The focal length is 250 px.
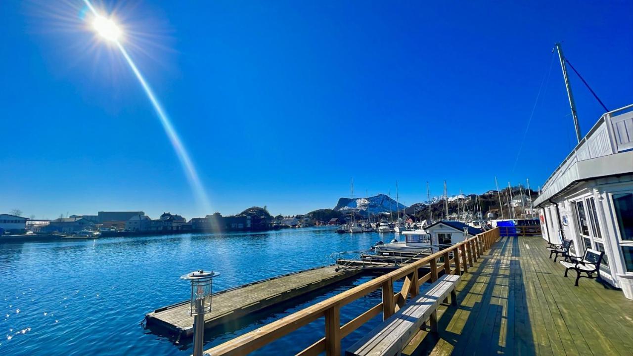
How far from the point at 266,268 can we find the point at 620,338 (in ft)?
73.3

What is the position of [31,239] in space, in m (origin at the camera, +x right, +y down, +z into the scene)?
(-70.81, 15.17, 61.03)

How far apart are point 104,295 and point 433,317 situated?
19.4m

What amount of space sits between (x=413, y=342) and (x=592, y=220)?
6.18 metres

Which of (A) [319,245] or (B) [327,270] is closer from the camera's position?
(B) [327,270]

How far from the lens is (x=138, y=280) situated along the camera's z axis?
18.9 m

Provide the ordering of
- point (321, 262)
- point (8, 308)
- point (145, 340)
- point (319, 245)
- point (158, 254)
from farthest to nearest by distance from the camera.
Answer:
point (319, 245) > point (158, 254) > point (321, 262) > point (8, 308) > point (145, 340)

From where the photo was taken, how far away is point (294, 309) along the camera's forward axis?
11055mm

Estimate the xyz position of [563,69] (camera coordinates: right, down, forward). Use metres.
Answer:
(11.65, -5.09, 11.59)

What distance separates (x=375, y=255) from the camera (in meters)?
18.7

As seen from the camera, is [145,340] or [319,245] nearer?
[145,340]

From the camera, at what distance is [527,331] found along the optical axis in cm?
393

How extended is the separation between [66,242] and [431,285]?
8413 centimetres

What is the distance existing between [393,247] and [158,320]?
1815cm

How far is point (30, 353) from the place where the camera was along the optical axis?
8.52m

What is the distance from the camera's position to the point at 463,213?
218ft

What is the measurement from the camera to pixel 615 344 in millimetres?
3350

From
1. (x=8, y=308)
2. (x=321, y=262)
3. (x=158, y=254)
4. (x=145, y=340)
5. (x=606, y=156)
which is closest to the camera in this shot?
(x=606, y=156)

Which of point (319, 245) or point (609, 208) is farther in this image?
point (319, 245)

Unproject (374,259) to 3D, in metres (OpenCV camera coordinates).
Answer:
(4.26, 6.00, 18.02)

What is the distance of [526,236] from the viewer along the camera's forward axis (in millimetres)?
23656

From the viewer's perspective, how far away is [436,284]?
190 inches

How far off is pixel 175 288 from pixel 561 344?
18634mm
